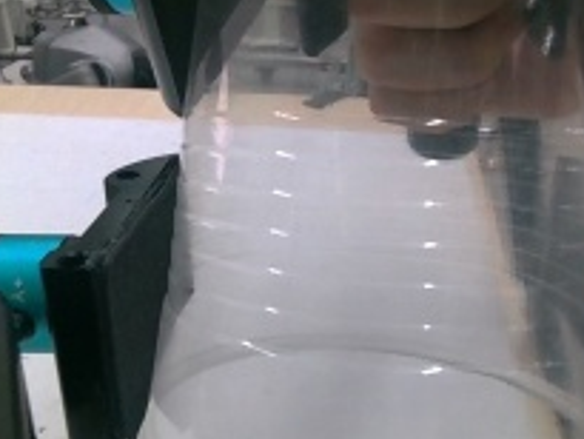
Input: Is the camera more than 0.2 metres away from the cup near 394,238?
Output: No
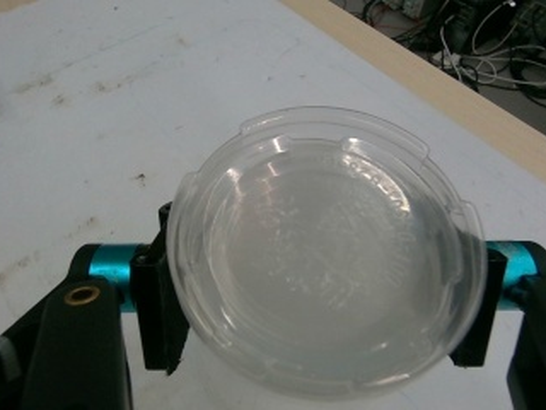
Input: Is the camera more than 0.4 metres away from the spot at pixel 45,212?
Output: No
